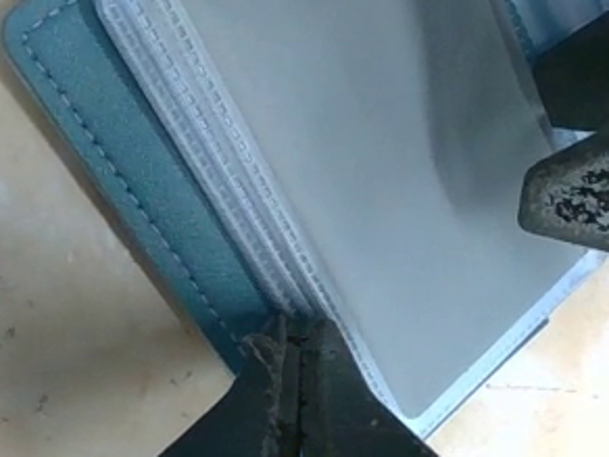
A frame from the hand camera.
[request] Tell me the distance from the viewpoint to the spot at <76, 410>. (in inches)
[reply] 5.5 in
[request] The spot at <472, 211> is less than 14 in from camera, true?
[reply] yep
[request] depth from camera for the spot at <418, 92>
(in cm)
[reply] 15.1 cm
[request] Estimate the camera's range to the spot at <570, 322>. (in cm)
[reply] 18.7 cm
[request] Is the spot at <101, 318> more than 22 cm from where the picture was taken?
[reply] nope
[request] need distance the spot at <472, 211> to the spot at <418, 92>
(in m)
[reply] 0.024 m
